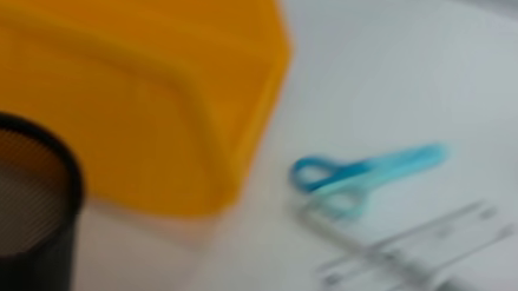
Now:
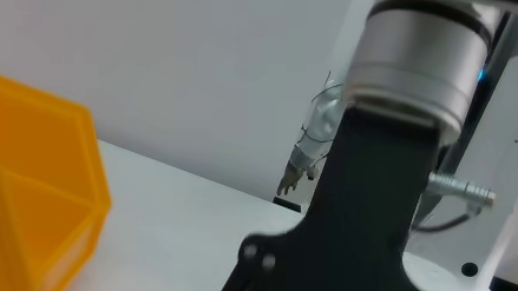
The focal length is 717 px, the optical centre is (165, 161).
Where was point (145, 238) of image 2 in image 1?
[322, 59]
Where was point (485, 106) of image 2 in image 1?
out of view
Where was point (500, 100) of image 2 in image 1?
out of view
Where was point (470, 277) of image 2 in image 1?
out of view
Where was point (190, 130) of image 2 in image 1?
out of view
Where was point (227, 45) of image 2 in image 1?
out of view
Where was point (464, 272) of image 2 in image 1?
out of view
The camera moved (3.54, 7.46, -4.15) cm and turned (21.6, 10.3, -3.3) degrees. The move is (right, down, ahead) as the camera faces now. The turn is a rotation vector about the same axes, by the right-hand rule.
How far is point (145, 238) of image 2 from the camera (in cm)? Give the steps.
Match in image 1: (322, 59)
Lens distortion: small
Corrected for the turn = (322, 59) rotated by (-21.6, -10.3, 3.3) degrees = (189, 339)
Parallax in y = 339 - 238 = 101 px
Pixels from centre = 339 - 161 = 178 px
Depth = (focal length * move down - pixels from centre * move ahead) / parallax = (717 * 7.46 - 178 * (-4.15)) / 101 = (5348.82 - (-738.7)) / 101 = 6087.52 / 101 = 60.3 cm
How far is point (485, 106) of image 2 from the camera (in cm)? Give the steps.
Match in image 1: out of view, so can't triangulate
Estimated depth ≈ 183.8 cm
